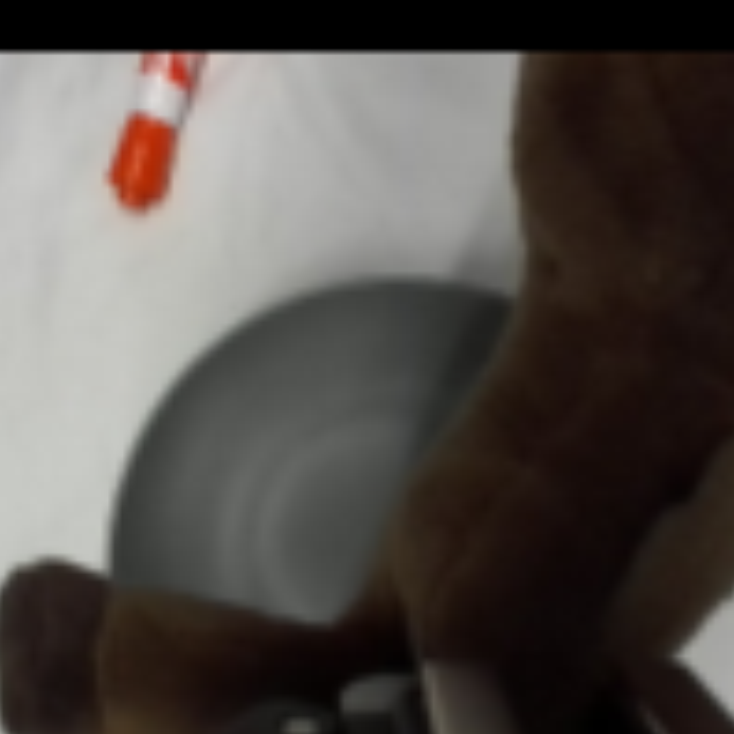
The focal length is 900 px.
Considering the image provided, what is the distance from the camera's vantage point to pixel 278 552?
0.317 meters

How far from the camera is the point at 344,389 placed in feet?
1.059

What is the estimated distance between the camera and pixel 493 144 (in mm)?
336

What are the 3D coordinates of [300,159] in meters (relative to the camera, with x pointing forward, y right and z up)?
(0.331, -0.024, 0.071)

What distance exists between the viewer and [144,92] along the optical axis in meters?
0.312

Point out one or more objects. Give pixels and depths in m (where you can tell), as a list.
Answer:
- round grey bowl (270, 470): 0.320 m
- red marker (151, 137): 0.312 m
- dark brown plush deer (663, 396)

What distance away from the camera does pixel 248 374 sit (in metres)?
0.323

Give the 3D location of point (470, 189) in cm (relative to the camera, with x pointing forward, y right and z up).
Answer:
(33.5, 3.6, 6.1)

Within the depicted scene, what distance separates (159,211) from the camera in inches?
12.88

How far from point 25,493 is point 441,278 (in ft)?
0.557

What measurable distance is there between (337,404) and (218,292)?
0.058 m

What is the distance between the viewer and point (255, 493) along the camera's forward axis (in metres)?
0.318

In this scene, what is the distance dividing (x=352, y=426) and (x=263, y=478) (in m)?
0.037

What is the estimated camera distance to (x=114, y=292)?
325 mm

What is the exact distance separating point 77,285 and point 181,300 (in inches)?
1.47
